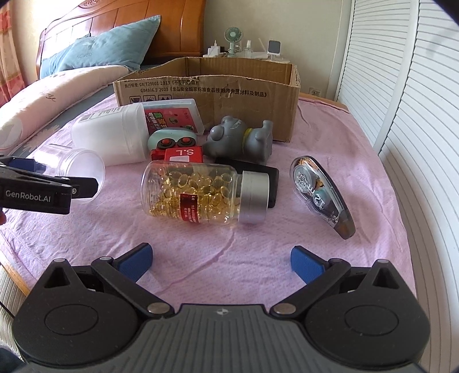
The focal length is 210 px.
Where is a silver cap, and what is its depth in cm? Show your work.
Location: (255, 183)
Endpoints: (252, 223), (256, 172)
Apparent size = √((256 − 252)² + (223 − 172)²) = 51 px
True size ≈ 3.8 cm
Distance = focal length × true size / apparent size = 210 × 3.8 / 51 = 15.6 cm
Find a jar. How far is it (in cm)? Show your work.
Location: (187, 192)
Endpoints: (202, 222), (206, 164)
Apparent size = √((206 − 202)² + (222 − 164)²) = 58 px
True size ≈ 4.4 cm
Distance = focal length × true size / apparent size = 210 × 4.4 / 58 = 15.9 cm
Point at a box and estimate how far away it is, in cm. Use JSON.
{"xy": [254, 91], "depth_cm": 21.9}
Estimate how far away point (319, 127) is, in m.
0.311
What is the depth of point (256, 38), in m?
1.026
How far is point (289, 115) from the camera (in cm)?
22.6
